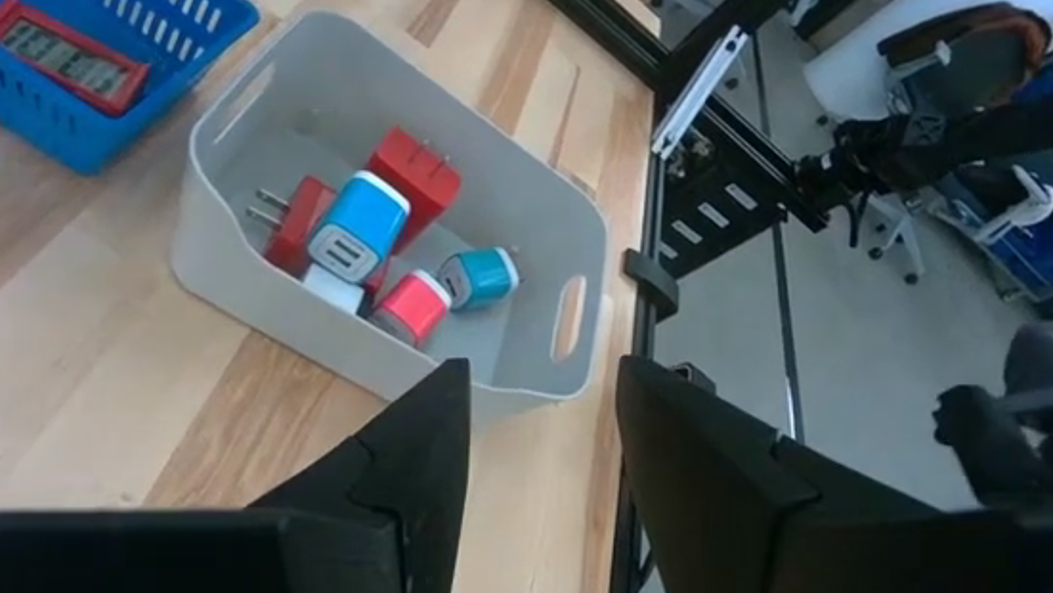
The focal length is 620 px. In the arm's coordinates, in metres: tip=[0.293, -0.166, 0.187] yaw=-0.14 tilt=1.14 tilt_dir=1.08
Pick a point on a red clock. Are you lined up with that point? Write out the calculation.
Red clock: pixel (62, 56)
Going straight down, the gripper lands at: (216, 584)
Offset right in the picture ≈ -0.135 m
Offset up in the picture ≈ 0.202 m
Picture right, in the arm's axes = (cos(yaw), sin(yaw)) = (cos(-0.14), sin(-0.14)) = (0.990, -0.140)
Picture up, in the arm's axes = (-sin(yaw), cos(yaw)) = (0.140, 0.990)
Move = offset right × picture right + offset up × picture up = -0.135 × (0.990, -0.140) + 0.202 × (0.140, 0.990) = (-0.105, 0.219) m
Target = tip + move = (0.293, -0.166) + (-0.105, 0.219) = (0.188, 0.053) m
Length of the move = √((-0.105)² + 0.219²) = 0.243 m
Lined up (within 0.02 m)? 0.243 ≥ 0.02, so no
